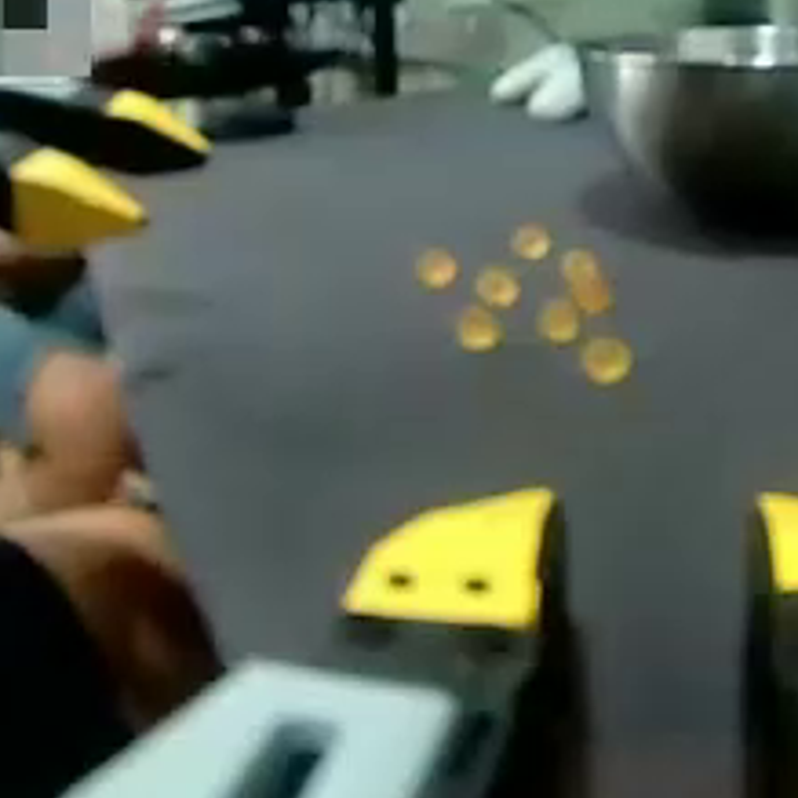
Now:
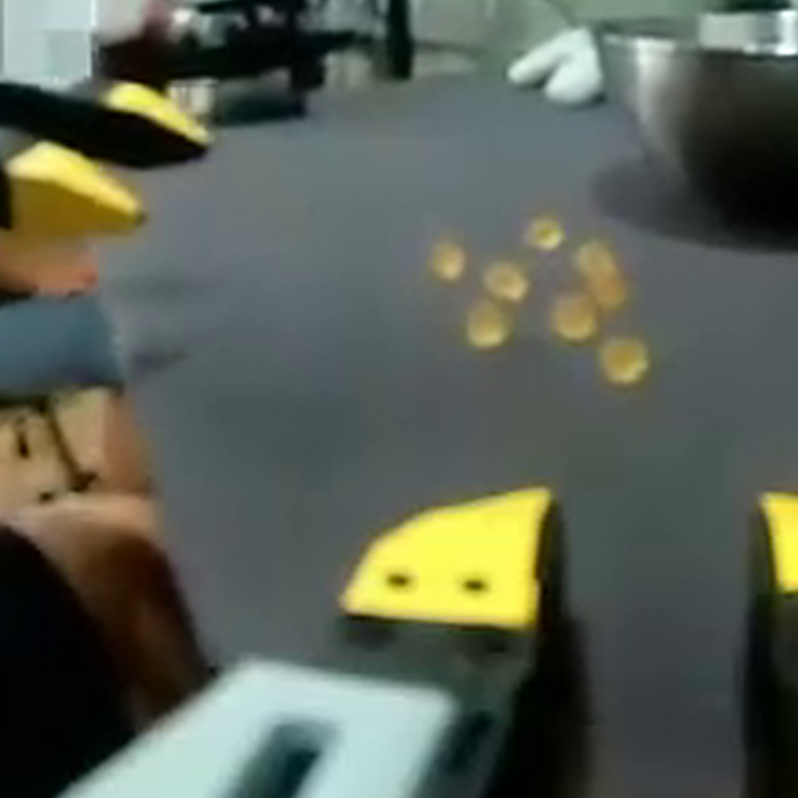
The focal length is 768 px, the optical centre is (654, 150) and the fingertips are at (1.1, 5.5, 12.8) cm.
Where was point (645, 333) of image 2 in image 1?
[626, 335]
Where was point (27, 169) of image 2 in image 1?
[30, 173]
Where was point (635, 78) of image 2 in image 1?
[617, 93]
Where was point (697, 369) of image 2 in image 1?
[683, 372]
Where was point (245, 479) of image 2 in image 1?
[246, 481]
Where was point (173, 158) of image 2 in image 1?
[173, 166]
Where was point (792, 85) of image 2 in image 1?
[768, 98]
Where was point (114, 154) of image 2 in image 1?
[115, 161]
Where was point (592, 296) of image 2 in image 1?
[575, 301]
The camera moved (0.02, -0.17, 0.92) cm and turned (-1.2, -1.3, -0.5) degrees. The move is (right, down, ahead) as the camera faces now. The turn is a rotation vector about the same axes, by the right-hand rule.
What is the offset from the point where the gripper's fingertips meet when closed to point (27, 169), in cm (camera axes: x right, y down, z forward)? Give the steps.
In image 1: (30, 173)
Lens distortion: significant, but it mostly cancels in the depth
Corrected for the turn = (30, 173) rotated by (1.2, 1.3, 0.5) degrees = (59, 151)
Disparity in x = 59 − 27 = 32 px
Pixels from centre = 59 − 654 = -595 px
Depth = (focal length × move right − pixels from centre × move ahead) ÷ disparity = (768 × 0.02 − (-595) × 0.92) ÷ 32 = (15.36 − (-547.4)) ÷ 32 = 562.76 ÷ 32 = 17.6 cm
Right of the camera ≈ -19.1 cm
Down from the camera ≈ 0.6 cm
From the fingertips = (right, down, depth) − fingertips = (-19.1, 0.6, 17.6) − (1.1, 5.5, 12.8) = (-20.2, -4.9, 4.8) cm
Between the fingers? no
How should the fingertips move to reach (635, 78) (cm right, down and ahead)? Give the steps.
In image 1: (617, 93)
Lens distortion: small
Corrected for the turn = (617, 93) rotated by (1.2, 1.3, 0.5) degrees = (635, 77)
Disparity in y = 77 − 78 = -1 px, too small to triangulate
Depth by eye ≈ 34.0 cm
Right of the camera = (x − centre x) × depth ÷ focal length = (635 − 654) × 34.0 ÷ 768 = -0.8 cm
Down from the camera = (y − centre y) × depth ÷ focal length = (78 − 150) × 34.0 ÷ 768 = -3.2 cm
From the fingertips = (right, down, depth) − fingertips = (-0.8, -3.2, 34.0) − (1.1, 5.5, 12.8) = (-1.9, -8.7, 21.2) cm
Between the fingers? no
